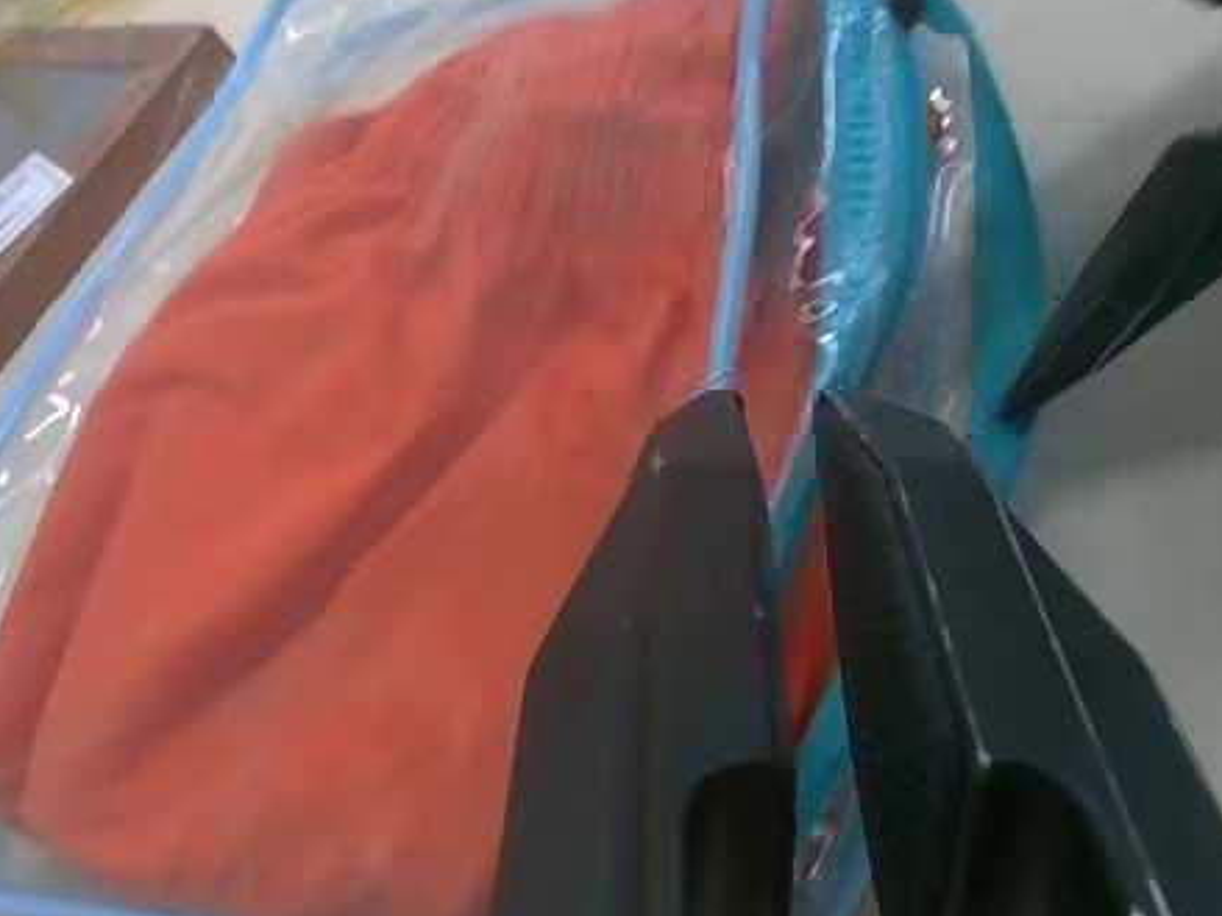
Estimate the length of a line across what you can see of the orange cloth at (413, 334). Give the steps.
True span ≈ 16.3 cm
Opposite edges: (193, 912), (533, 23)
Apparent span = √((533 - 193)² + (912 - 23)²) = 952 px
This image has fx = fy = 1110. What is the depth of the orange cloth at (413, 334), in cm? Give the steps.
Depth = focal length · true span / apparent span = 1110 · 16.3 / 952 = 19.0 cm
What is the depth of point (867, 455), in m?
0.080
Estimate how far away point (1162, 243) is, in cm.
15.5
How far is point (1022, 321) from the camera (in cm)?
17.3
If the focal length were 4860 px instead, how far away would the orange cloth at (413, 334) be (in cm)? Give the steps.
Depth = focal length · true span / apparent span = 4860 · 16.3 / 952 = 83.2 cm
